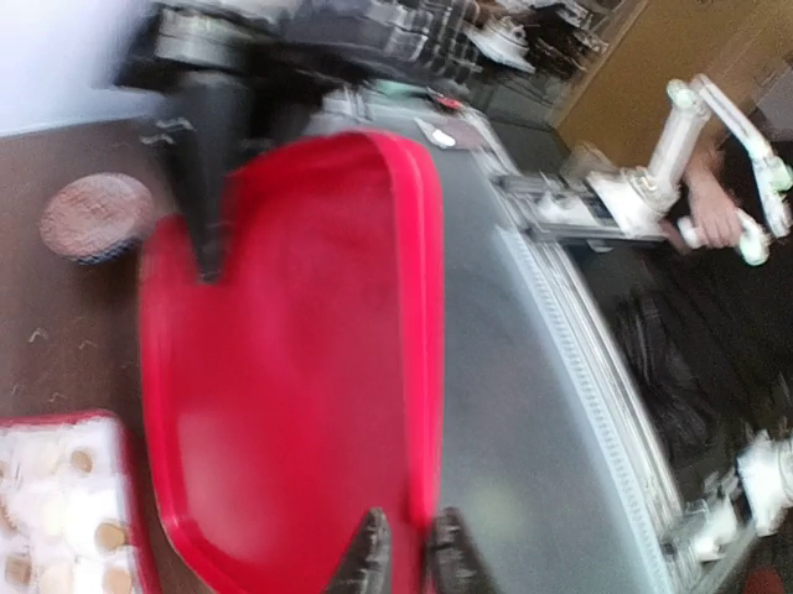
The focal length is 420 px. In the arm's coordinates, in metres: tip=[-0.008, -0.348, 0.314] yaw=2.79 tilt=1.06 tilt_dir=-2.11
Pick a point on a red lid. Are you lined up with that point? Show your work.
Red lid: pixel (293, 374)
Going straight down, the gripper lands at: (411, 525)
Offset right in the image ≈ -0.032 m
Offset up in the image ≈ 0.047 m
Image right, in the arm's axes = (cos(yaw), sin(yaw)) = (cos(2.79), sin(2.79)) = (-0.939, 0.344)
Image up, in the arm's axes = (-sin(yaw), cos(yaw)) = (-0.344, -0.939)
Move = offset right × image right + offset up × image up = -0.032 × (-0.939, 0.344) + 0.047 × (-0.344, -0.939) = (0.014, -0.055) m
Goal = tip + move = (-0.008, -0.348) + (0.014, -0.055) = (0.006, -0.403) m
Length of the move = √(0.014² + (-0.055)²) = 0.057 m
Lined up (within 0.02 m)? 0.057 ≥ 0.02, so no
